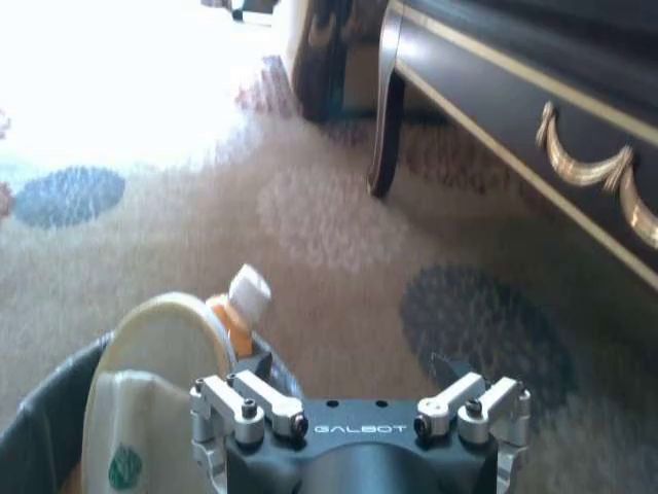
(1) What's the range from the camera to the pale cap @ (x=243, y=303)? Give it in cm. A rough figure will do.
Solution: 26 cm
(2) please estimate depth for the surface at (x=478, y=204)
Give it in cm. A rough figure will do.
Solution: 114 cm
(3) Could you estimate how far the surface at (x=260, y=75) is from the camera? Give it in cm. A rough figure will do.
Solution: 175 cm
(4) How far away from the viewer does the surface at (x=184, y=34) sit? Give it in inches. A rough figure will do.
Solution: 84 in
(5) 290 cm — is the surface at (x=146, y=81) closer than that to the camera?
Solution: yes
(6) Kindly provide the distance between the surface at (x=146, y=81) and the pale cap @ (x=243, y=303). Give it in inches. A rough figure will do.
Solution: 62 in
